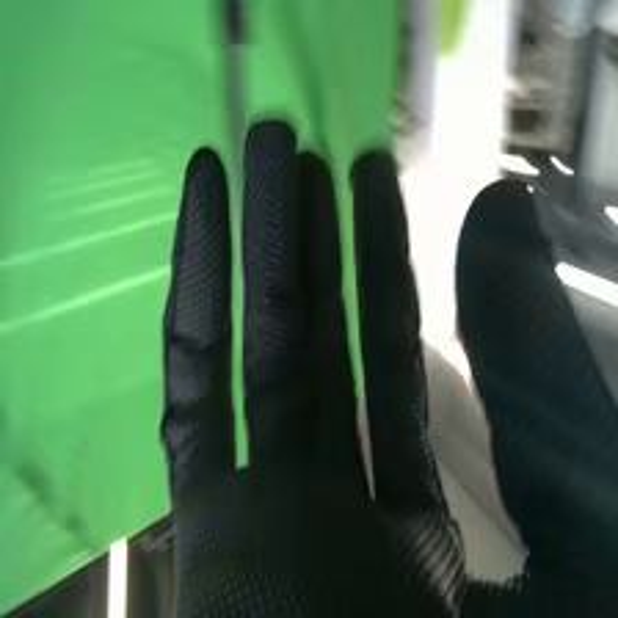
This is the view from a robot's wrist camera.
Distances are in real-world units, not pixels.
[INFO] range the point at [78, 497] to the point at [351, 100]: 1.347 meters
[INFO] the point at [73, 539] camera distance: 1.156 meters
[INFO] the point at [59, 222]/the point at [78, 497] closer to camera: the point at [59, 222]
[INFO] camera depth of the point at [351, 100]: 1.279 meters
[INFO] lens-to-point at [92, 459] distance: 1.121 meters
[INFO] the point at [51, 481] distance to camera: 1.066 meters
